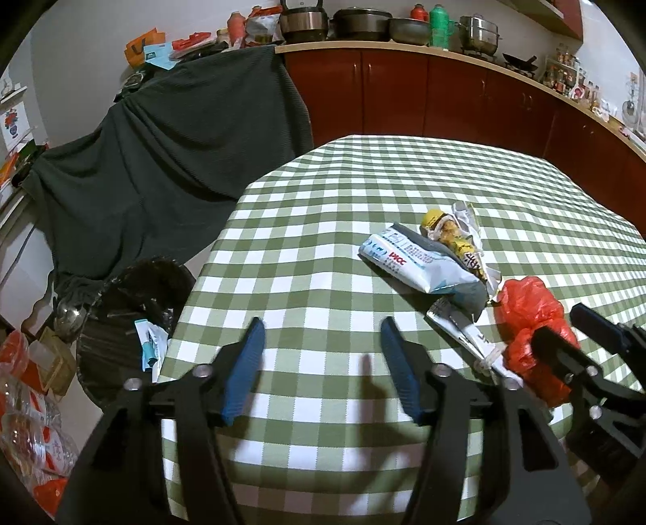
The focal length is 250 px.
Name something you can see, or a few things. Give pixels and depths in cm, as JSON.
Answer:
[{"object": "black-lined trash bin", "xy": [129, 324], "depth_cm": 29.3}, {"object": "dark green cloth", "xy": [162, 141], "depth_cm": 101.4}]

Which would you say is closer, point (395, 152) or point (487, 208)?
point (487, 208)

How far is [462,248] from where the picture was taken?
0.144 m

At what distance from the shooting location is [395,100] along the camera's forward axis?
1.023 metres

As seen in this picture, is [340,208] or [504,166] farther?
[504,166]

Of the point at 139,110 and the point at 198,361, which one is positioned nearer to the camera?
the point at 198,361

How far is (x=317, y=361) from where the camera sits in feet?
0.446

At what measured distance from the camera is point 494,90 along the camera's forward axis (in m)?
0.899

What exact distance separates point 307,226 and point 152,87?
1.384 meters

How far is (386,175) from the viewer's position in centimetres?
27.9

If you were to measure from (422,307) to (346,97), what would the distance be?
3.904 feet

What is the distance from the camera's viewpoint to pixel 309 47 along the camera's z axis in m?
0.808

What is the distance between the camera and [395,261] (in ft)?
0.541

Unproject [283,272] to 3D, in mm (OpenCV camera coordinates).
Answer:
(-30, 9, 182)

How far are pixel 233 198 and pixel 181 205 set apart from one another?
31.6cm

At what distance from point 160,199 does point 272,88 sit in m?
0.846

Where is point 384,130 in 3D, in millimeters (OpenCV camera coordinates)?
(321, -683, 1151)

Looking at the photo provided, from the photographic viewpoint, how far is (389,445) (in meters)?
0.102
